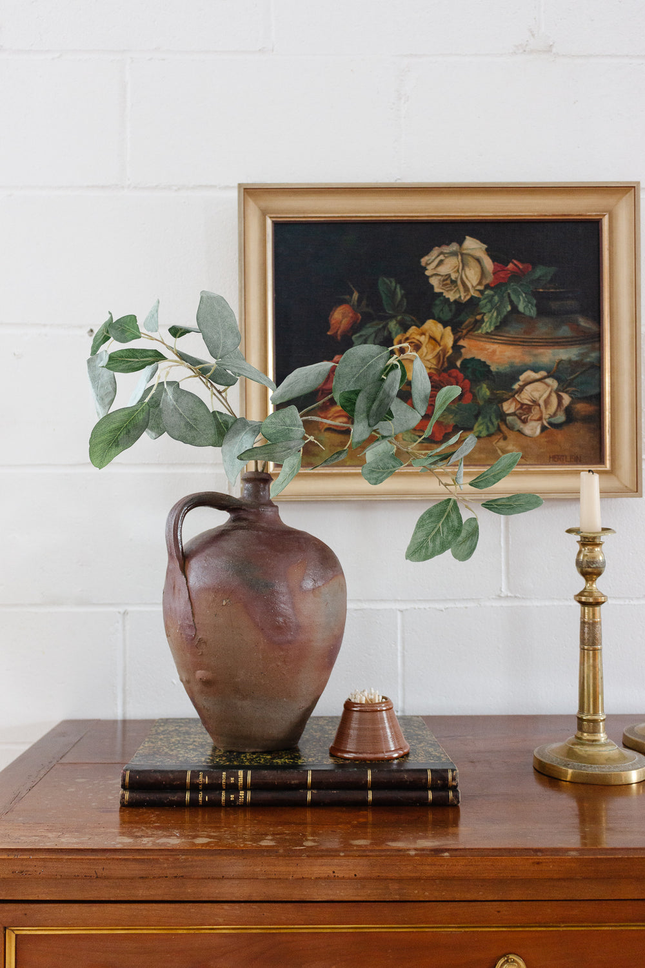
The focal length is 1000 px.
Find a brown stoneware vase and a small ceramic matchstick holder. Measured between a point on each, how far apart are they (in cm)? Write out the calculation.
Brown stoneware vase: at (253, 617), depth ≈ 120.9 cm
Small ceramic matchstick holder: at (368, 732), depth ≈ 124.3 cm
Gap in the image plane ≈ 20.5 cm
Depth gap = 124.3 - 120.9 = 3.4 cm
Straight-line distance = √(gap in the image plane² + depth gap²) = √(20.5² + 3.4²) = 20.8 cm
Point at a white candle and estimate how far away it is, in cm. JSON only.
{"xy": [590, 501], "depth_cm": 130.3}
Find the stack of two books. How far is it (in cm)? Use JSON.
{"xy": [286, 772], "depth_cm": 119.7}
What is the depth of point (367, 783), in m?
1.193
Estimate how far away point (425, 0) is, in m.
1.612
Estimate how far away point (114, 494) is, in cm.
160.5
